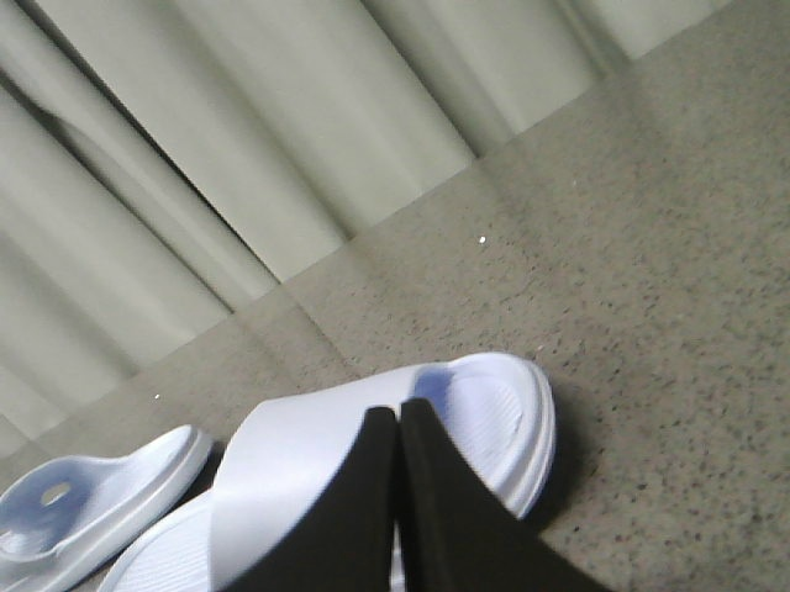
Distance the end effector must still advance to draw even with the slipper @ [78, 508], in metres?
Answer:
I'd say 0.242 metres.
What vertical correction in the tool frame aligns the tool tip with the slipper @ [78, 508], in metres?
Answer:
You'd move 0.221 metres down.
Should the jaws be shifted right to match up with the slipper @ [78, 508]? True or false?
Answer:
false
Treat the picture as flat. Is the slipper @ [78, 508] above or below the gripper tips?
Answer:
The slipper @ [78, 508] appears below the gripper tips in the picture.
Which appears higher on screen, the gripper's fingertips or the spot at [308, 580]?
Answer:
The gripper's fingertips are higher in the photo.
